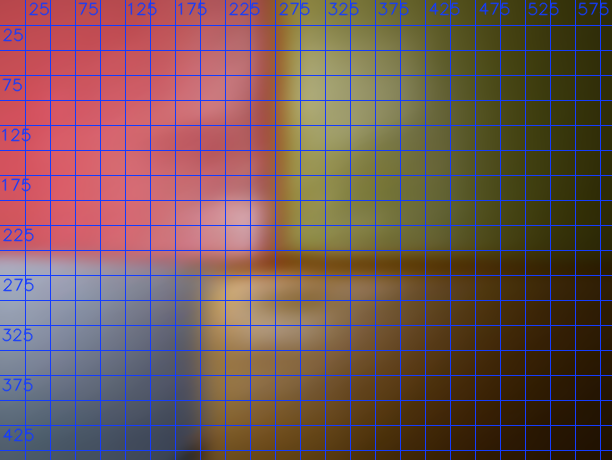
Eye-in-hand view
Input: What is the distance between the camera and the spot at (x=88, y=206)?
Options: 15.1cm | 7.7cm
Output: 7.7cm
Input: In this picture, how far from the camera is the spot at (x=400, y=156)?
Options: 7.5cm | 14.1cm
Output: 7.5cm
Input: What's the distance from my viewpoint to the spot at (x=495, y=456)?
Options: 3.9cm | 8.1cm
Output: 8.1cm
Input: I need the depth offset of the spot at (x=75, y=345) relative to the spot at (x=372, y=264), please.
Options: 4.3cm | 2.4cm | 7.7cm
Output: 4.3cm
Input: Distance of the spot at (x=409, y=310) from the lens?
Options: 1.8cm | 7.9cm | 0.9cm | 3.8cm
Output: 7.9cm
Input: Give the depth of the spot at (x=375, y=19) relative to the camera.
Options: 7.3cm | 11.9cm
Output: 7.3cm
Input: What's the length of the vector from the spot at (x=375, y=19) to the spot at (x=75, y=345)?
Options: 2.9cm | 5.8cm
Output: 5.8cm
